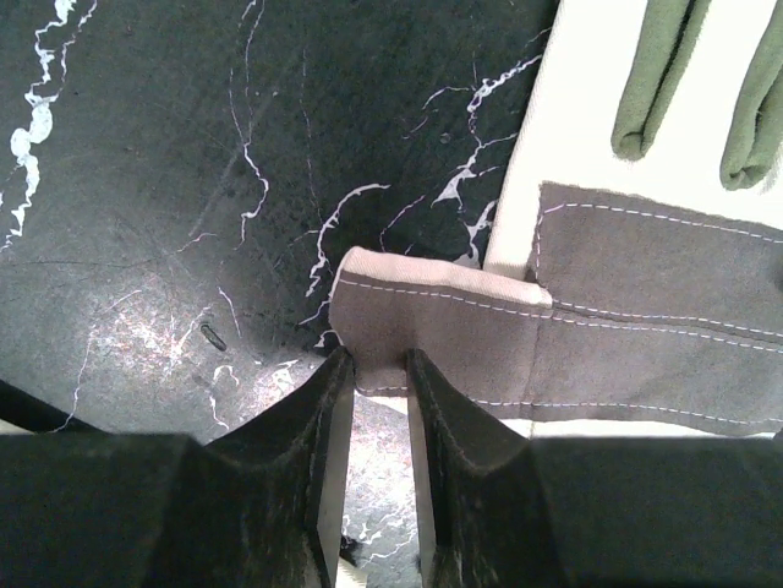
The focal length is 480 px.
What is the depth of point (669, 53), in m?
0.129
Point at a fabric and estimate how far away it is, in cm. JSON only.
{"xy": [673, 21], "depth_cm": 12.6}
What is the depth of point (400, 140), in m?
0.134
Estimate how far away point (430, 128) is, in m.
0.134
